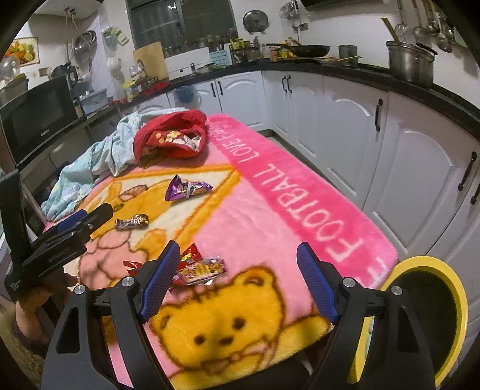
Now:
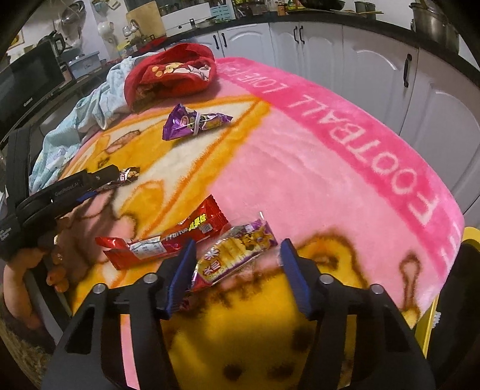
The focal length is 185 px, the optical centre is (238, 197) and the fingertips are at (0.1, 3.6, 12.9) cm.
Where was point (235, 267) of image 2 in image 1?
[203, 279]
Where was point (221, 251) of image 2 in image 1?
[197, 268]
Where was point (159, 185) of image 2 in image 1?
[162, 232]
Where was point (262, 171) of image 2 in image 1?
[226, 227]
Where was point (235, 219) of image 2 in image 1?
[206, 256]
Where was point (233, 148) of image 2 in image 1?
[211, 210]
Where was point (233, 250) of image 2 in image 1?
[203, 270]
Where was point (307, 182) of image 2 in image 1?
[252, 234]
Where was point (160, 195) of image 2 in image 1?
[163, 239]
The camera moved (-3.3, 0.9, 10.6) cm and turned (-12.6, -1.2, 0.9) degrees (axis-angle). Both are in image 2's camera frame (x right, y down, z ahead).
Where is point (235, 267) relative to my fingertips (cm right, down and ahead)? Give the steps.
In image 1: (203, 279)
Lens distortion: too large to triangulate
Estimated depth ≈ 11.3 cm
Right of the camera ≈ -0.2 cm
Down from the camera ≈ 4.5 cm
From the fingertips = (right, down, depth) − fingertips = (-0.2, 4.5, 11.3) − (0.1, 3.6, 12.9) = (-0.3, 0.9, -1.6) cm
If I closed now, would that point be between the fingertips? yes
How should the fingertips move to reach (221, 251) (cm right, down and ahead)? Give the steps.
In image 1: (197, 268)
Lens distortion: too large to triangulate
Estimated depth ≈ 11.3 cm
Right of the camera = (x − centre x) × depth ÷ focal length = (221 − 238) × 11.3 ÷ 185 = -1.0 cm
Down from the camera = (y − centre y) × depth ÷ focal length = (251 − 197) × 11.3 ÷ 185 = 3.3 cm
From the fingertips = (right, down, depth) − fingertips = (-1.0, 3.3, 11.3) − (0.1, 3.6, 12.9) = (-1.1, -0.3, -1.6) cm
If I closed now, would that point be between the fingertips? yes
